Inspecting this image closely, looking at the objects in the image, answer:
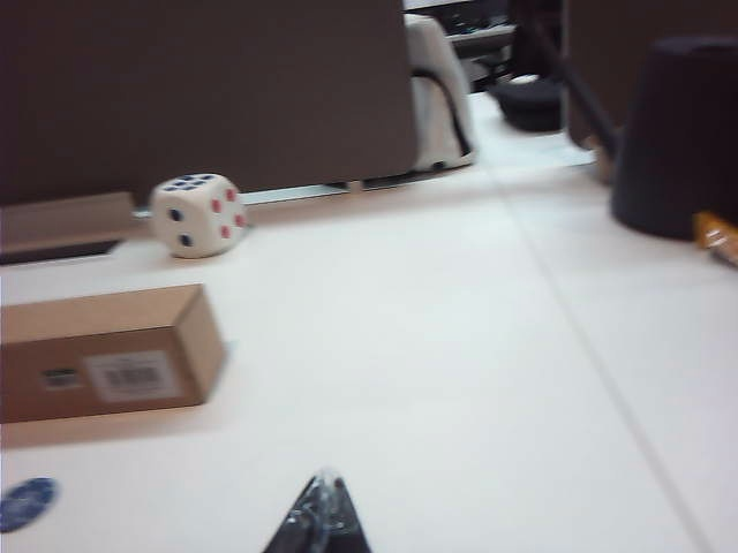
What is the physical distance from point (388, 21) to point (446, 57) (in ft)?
0.376

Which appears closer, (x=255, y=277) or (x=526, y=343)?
(x=526, y=343)

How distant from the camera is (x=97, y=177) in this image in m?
0.770

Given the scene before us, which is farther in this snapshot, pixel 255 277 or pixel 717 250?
pixel 255 277

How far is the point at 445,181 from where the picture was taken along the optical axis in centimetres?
76.1

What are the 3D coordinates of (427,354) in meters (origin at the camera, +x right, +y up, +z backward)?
(0.039, -0.060, -0.393)

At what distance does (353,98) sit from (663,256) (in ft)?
1.407

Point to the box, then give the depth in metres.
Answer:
(110,351), 0.362 metres

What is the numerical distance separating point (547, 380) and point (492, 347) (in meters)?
0.052

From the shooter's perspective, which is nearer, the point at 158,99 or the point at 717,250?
the point at 717,250

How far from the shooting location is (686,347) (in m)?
0.358

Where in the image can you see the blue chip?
[25,502]

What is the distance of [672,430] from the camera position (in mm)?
296

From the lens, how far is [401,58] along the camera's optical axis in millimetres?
677

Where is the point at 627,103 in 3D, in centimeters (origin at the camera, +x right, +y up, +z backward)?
(31.8, 21.7, -66.4)

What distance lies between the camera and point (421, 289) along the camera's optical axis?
482 mm

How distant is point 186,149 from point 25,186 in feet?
0.843

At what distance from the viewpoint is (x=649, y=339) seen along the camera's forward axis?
371 millimetres

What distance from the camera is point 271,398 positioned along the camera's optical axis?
37.4 centimetres
